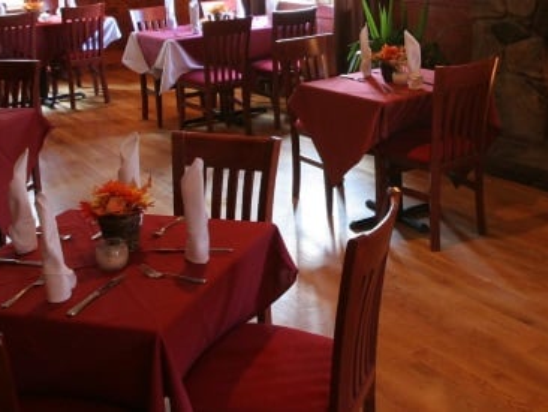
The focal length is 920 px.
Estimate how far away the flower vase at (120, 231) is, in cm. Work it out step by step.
Endpoints: (96, 220), (142, 220)
True span ≈ 11.1 cm
Apparent span = 142 - 96 = 46 px
Distance = focal length × true span / apparent span = 920 × 11.1 / 46 = 222.0 cm
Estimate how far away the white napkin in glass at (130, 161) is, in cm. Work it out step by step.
Endpoints: (131, 133), (133, 183)
True span ≈ 13.4 cm
Apparent span = √((133 - 131)² + (183 - 133)²) = 50 px
Distance = focal length × true span / apparent span = 920 × 13.4 / 50 = 246.6 cm
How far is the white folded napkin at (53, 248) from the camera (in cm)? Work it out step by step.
Endpoints: (42, 193), (58, 303)
True span ≈ 24.3 cm
Apparent span = √((58 - 42)² + (303 - 193)²) = 111 px
Distance = focal length × true span / apparent span = 920 × 24.3 / 111 = 201.4 cm
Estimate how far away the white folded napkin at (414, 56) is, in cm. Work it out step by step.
Endpoints: (408, 31), (416, 75)
True span ≈ 20.6 cm
Apparent span = √((416 - 408)² + (75 - 31)²) = 45 px
Distance = focal length × true span / apparent span = 920 × 20.6 / 45 = 421.2 cm
